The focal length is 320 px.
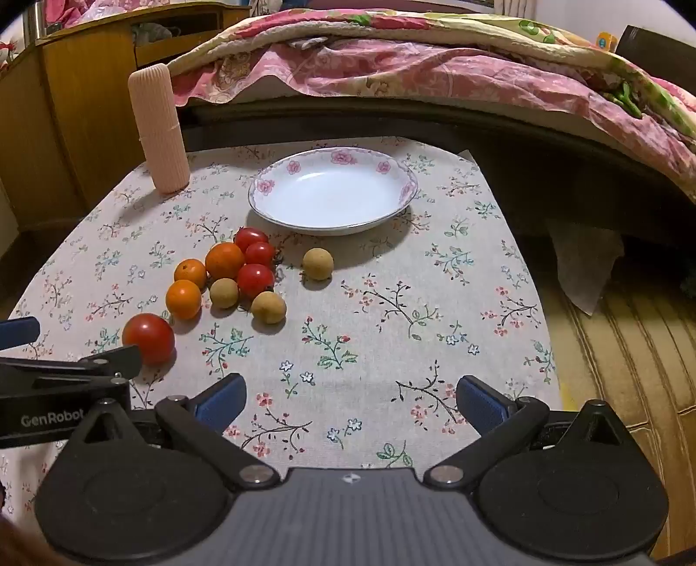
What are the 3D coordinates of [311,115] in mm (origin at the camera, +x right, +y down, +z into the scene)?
(-62, -286, 440)

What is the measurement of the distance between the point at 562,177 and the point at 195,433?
0.643 meters

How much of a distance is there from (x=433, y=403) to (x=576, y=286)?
0.650m

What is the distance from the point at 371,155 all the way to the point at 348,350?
0.267 meters

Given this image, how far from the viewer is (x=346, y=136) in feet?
1.505

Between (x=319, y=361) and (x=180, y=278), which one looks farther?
(x=180, y=278)

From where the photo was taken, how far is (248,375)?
22.6cm

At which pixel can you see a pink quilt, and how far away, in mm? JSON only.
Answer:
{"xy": [391, 65], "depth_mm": 383}

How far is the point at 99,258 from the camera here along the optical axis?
1.023 ft

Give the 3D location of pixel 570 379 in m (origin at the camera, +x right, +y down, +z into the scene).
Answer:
(0.421, 0.151, 0.514)

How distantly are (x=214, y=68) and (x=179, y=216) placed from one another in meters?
0.263

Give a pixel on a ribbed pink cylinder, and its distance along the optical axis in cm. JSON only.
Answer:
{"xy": [159, 129], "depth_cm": 32.8}

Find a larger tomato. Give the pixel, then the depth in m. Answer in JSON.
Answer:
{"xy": [148, 338], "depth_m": 0.206}

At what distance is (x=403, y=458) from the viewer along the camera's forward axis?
18.6 centimetres

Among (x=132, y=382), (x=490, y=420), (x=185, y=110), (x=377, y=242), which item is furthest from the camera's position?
(x=185, y=110)

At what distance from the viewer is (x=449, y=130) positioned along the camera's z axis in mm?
437

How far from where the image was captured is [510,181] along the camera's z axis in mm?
493

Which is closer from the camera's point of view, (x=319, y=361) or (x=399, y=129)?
(x=319, y=361)

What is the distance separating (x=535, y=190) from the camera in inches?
19.75

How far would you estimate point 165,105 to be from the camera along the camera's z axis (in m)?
0.311
